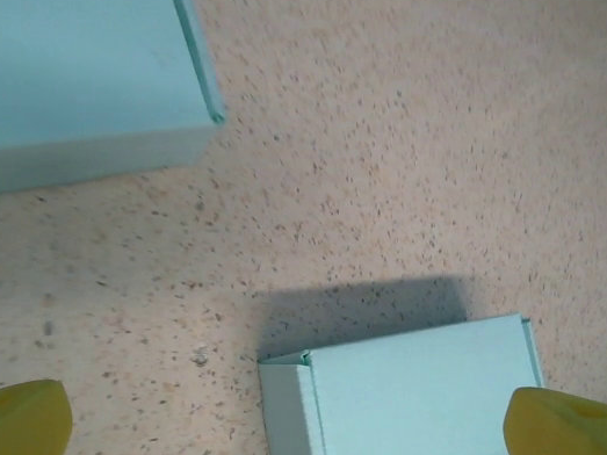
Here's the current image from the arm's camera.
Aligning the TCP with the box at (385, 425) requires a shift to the right.
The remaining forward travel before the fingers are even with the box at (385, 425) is 69 millimeters.
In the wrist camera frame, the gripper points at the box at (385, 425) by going down.
